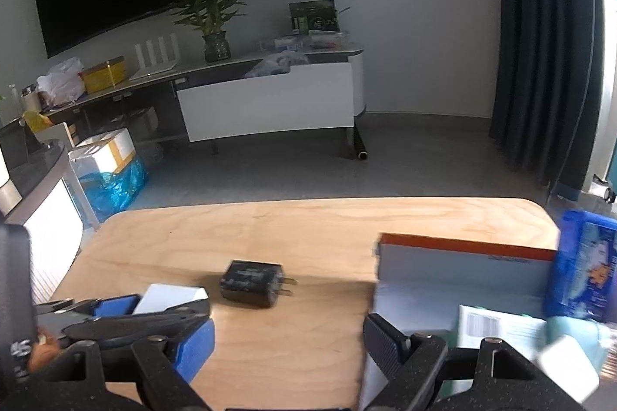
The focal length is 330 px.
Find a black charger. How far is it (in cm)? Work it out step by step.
Position in the image: (251, 282)
Opposite edges: (220, 280), (282, 287)
Size in the image = √((282 - 220)² + (287 - 280)²) = 62 px
Real size ≈ 5.0 cm
Depth = focal length × real size / size in the image = 330 × 5.0 / 62 = 26.6 cm
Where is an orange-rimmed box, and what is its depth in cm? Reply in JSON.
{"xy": [460, 273], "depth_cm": 22.6}
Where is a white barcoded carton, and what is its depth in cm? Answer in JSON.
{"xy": [486, 325], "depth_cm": 17.5}
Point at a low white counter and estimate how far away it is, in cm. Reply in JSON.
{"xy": [55, 217], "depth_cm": 53.2}
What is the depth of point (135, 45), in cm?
116.8
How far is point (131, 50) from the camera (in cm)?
119.0
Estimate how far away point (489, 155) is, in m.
1.161
